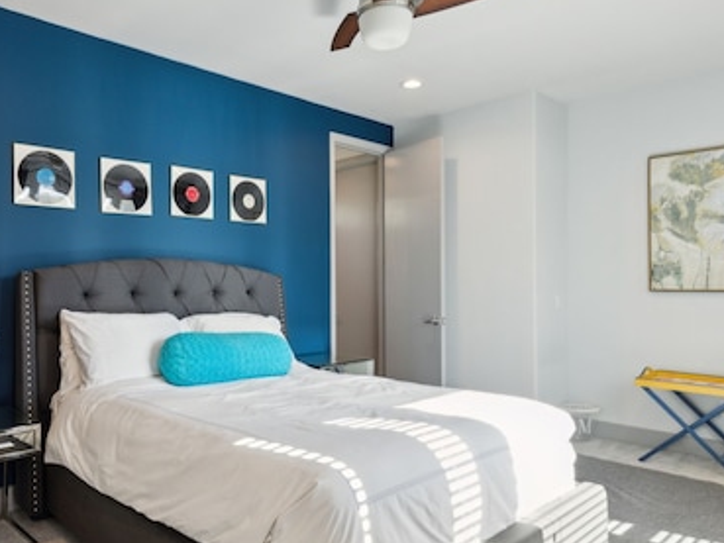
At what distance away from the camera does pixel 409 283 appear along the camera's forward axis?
4.88 meters

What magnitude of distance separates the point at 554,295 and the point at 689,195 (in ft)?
3.69

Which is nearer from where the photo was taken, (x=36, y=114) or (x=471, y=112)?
(x=36, y=114)

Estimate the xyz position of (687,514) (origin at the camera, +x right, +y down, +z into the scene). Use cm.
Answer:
(165, 125, 320)

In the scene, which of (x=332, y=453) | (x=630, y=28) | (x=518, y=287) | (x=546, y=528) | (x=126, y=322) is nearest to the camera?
(x=332, y=453)

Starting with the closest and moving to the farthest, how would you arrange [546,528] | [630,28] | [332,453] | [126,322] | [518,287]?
1. [332,453]
2. [546,528]
3. [126,322]
4. [630,28]
5. [518,287]

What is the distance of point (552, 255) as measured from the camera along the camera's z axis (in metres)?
4.70

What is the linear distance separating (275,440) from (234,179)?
100 inches

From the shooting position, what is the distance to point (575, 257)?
15.9ft

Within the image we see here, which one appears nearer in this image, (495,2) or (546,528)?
(546,528)

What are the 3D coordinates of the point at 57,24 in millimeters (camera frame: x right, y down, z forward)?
(-1692, -1376, 2996)

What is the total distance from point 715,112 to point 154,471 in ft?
14.1

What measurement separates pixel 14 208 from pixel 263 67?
181 cm

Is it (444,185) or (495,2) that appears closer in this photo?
(495,2)

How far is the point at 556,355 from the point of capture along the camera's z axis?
185 inches

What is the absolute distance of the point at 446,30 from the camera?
10.8 ft

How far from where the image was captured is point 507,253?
4548 mm

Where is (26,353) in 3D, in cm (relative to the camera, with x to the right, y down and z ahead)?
(-170, 42, 271)

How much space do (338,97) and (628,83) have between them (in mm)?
2099

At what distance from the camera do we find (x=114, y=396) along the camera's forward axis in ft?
7.87

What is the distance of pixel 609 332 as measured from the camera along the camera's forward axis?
470 centimetres

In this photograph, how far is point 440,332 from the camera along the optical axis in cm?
465

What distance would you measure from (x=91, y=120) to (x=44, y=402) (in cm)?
161
